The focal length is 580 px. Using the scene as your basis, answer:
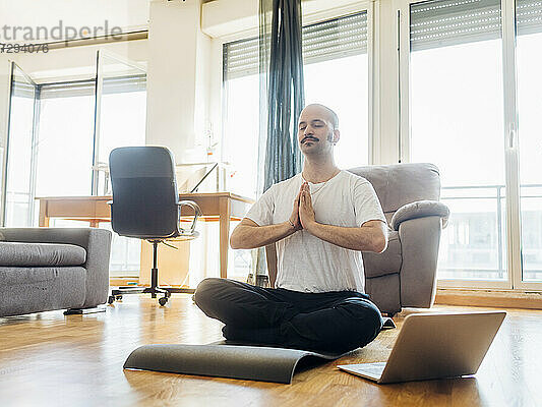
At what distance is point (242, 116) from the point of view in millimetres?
5821

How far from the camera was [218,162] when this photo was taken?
5.32 meters

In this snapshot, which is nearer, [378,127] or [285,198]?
[285,198]

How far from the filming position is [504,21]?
14.8 feet

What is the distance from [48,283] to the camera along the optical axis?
3149 mm

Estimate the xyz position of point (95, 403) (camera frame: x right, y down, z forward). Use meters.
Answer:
(-0.37, 0.43, 1.24)

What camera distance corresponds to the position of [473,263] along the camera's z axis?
15.0 feet

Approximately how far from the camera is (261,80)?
16.9ft

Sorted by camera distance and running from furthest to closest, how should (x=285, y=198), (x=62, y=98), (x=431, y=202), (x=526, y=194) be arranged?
1. (x=62, y=98)
2. (x=526, y=194)
3. (x=431, y=202)
4. (x=285, y=198)

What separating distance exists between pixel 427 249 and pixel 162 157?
1843mm

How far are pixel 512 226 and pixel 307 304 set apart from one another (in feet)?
9.48

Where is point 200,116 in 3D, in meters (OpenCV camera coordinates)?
(-0.69, -0.85, 5.73)

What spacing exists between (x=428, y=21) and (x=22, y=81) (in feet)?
16.4

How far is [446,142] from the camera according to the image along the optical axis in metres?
4.73

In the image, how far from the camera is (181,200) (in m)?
4.19

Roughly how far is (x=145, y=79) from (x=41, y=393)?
5441 millimetres

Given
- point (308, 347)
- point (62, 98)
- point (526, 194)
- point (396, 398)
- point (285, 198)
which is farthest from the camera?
point (62, 98)

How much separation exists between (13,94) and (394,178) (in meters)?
5.36

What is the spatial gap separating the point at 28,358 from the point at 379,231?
48.3 inches

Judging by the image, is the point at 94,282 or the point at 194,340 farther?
the point at 94,282

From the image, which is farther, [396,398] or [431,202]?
[431,202]

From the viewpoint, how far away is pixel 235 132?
5.85m

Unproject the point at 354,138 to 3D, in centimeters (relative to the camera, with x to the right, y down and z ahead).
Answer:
(74, -57, 514)
